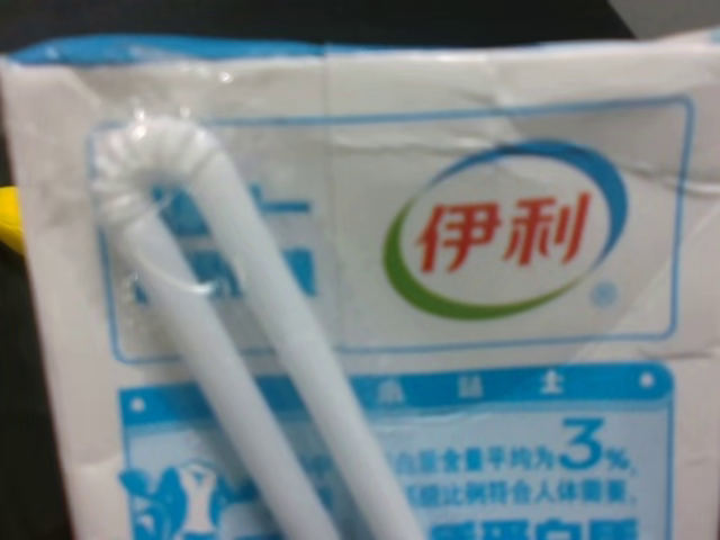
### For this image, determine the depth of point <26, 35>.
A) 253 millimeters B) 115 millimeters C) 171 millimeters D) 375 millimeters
D) 375 millimeters

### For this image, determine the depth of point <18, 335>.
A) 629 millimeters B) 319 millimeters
B) 319 millimeters

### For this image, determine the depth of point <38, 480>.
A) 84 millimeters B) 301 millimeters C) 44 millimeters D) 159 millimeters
B) 301 millimeters

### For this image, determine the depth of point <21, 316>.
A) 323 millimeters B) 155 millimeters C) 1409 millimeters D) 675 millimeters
A) 323 millimeters

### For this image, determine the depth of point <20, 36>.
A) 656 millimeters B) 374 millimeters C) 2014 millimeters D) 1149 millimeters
B) 374 millimeters

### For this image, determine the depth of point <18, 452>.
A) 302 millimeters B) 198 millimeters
A) 302 millimeters

